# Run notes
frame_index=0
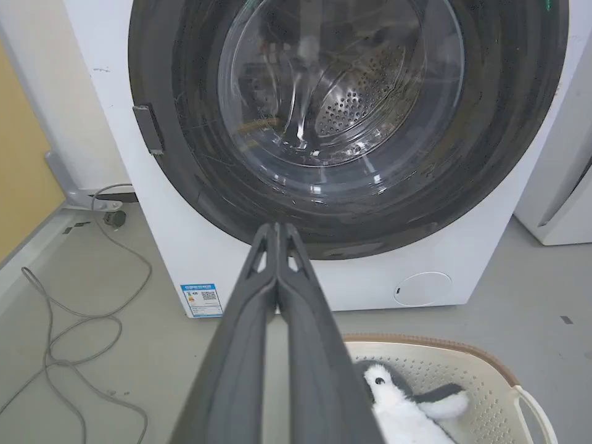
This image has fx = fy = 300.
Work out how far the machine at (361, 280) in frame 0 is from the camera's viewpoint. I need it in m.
The depth of the machine at (361, 280) in frame 0 is 0.593 metres.
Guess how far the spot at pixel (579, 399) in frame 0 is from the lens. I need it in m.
From where the picture was taken, the spot at pixel (579, 399) in frame 0 is about 0.521 metres away.
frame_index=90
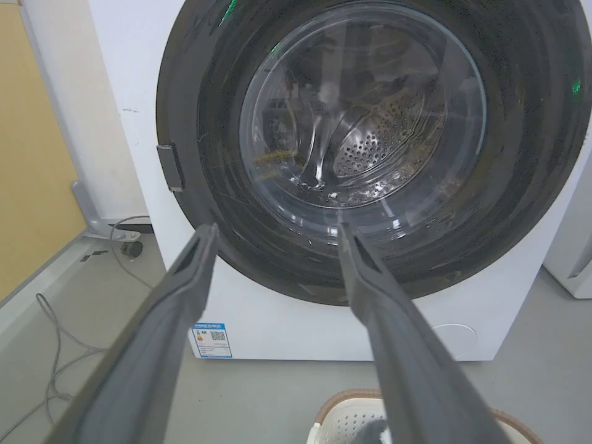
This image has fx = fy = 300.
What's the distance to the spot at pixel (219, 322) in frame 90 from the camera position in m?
The picture puts the spot at pixel (219, 322) in frame 90 at a depth of 0.563 metres.
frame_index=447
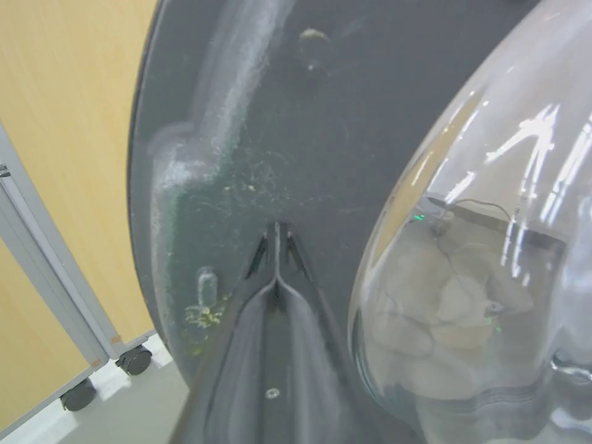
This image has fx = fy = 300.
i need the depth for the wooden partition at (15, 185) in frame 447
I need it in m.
From the lens, the wooden partition at (15, 185) in frame 447 is about 0.447 metres away.
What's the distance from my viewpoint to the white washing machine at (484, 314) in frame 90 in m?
The picture puts the white washing machine at (484, 314) in frame 90 at a depth of 0.533 metres.
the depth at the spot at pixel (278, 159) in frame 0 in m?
Seen from the camera, the spot at pixel (278, 159) in frame 0 lies at a depth of 0.460 metres.
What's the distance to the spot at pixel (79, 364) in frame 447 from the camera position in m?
The picture puts the spot at pixel (79, 364) in frame 447 at a depth of 0.614 metres.
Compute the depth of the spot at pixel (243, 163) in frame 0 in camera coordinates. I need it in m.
The camera sees the spot at pixel (243, 163) in frame 0 at a depth of 0.434 metres.
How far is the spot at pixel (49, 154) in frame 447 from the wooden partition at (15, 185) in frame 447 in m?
A string stretched from the spot at pixel (49, 154) in frame 447 to the wooden partition at (15, 185) in frame 447 would measure 0.071 metres.
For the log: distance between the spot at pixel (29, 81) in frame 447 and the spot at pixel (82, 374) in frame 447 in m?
The segment joining the spot at pixel (29, 81) in frame 447 and the spot at pixel (82, 374) in frame 447 has a length of 0.590 metres.
